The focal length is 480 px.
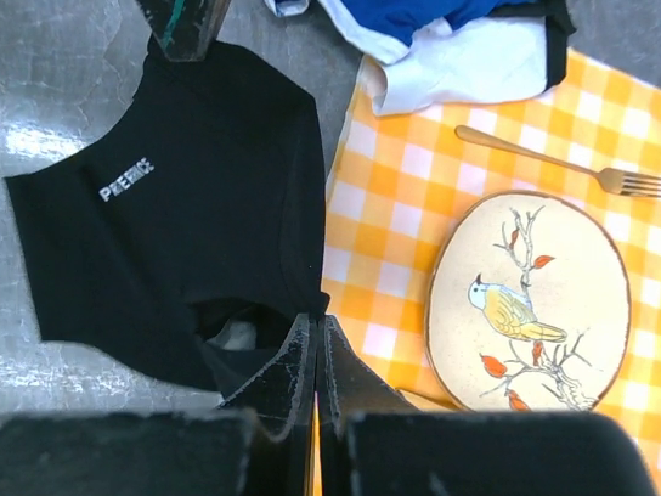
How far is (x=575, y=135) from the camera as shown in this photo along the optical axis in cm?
43.8

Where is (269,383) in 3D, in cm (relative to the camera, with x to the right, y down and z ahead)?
(-1.2, 2.6, 9.1)

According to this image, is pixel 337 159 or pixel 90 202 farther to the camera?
pixel 337 159

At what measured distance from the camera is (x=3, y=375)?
12.14 inches

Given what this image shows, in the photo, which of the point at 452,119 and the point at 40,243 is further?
the point at 452,119

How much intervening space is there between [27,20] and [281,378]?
0.36 meters

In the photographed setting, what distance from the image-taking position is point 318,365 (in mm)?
104

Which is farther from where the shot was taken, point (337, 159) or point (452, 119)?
point (452, 119)

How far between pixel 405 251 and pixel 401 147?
0.08m

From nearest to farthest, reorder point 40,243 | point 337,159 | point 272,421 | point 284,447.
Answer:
1. point 284,447
2. point 272,421
3. point 40,243
4. point 337,159

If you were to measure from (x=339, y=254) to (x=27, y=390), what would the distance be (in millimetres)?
236

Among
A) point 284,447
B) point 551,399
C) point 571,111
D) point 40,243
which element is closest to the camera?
point 284,447

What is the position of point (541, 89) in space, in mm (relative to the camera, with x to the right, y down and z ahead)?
(185, -139, 420)

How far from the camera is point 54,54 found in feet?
1.08

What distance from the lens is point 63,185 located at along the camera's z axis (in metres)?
0.32

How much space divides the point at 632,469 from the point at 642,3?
587mm

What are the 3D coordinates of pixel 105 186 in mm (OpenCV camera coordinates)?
(-153, -42, 321)

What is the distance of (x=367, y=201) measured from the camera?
37.6 cm

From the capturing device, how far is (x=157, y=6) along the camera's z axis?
0.433ft

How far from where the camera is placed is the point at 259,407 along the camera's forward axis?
0.08m

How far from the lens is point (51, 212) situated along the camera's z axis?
31.9 centimetres

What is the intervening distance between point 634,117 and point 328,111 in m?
0.30

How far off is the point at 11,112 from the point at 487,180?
36.5 cm
